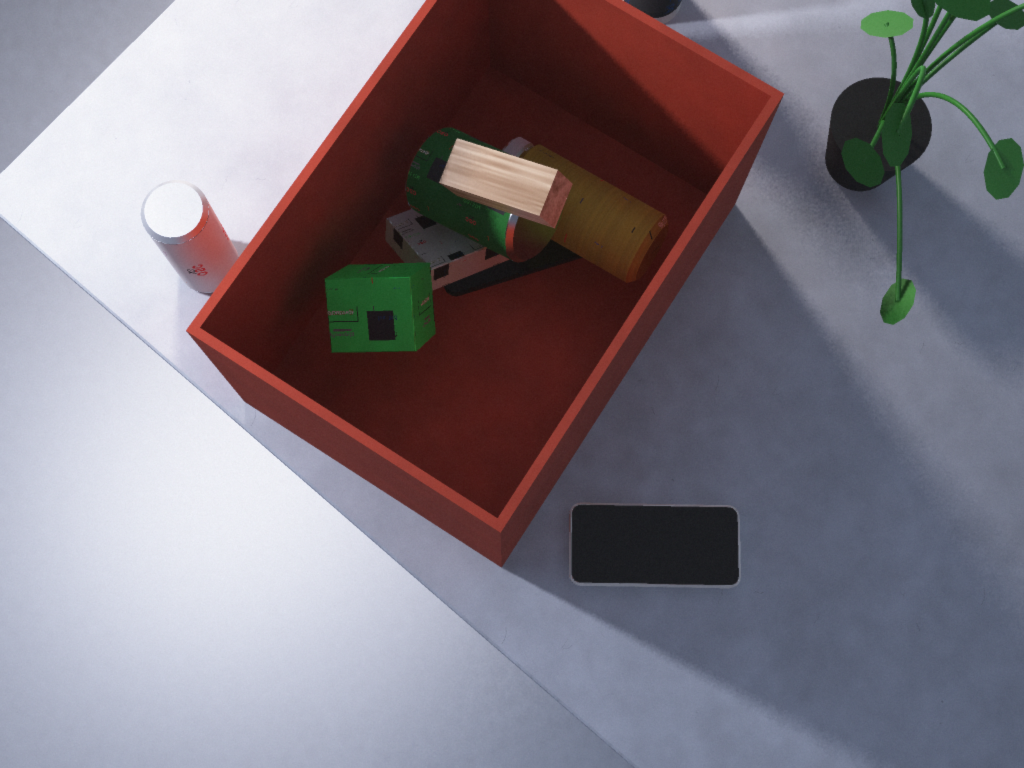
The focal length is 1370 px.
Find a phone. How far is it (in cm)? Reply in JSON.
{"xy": [654, 545], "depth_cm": 113.1}
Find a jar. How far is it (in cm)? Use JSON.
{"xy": [601, 217], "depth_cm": 110.7}
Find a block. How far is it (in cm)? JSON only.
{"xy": [506, 182], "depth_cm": 100.8}
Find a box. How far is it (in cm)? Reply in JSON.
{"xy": [380, 307], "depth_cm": 105.9}
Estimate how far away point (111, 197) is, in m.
1.210
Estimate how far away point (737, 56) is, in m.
1.245
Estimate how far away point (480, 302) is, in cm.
118.6
